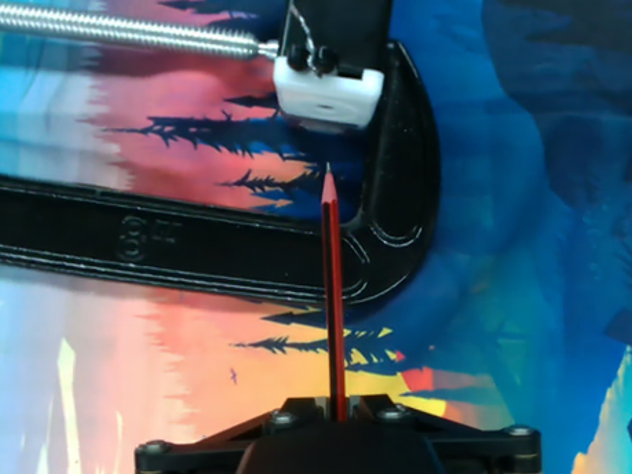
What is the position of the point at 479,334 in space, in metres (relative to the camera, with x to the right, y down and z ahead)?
(0.088, 0.052, 0.329)

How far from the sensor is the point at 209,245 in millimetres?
322

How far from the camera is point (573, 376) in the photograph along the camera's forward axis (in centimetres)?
32.9

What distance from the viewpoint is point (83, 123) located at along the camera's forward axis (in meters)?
0.332

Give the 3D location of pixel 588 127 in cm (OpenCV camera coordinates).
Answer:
(14.3, -5.7, 32.1)

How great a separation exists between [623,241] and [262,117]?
0.675 ft

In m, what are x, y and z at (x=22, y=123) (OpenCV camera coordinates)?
(-0.152, -0.059, 0.332)

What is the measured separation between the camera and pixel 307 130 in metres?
0.333

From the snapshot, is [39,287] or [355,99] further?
[39,287]

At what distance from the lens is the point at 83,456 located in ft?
1.071

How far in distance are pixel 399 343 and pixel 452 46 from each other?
16.3 centimetres

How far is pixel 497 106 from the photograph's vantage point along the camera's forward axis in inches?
12.79

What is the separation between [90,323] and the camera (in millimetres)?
329

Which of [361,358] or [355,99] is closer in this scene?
[355,99]

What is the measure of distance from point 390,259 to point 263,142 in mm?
92

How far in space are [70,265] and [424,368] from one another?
0.623ft

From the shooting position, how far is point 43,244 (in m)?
0.321

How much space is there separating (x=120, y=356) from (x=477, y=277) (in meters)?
0.191

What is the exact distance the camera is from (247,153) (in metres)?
0.334
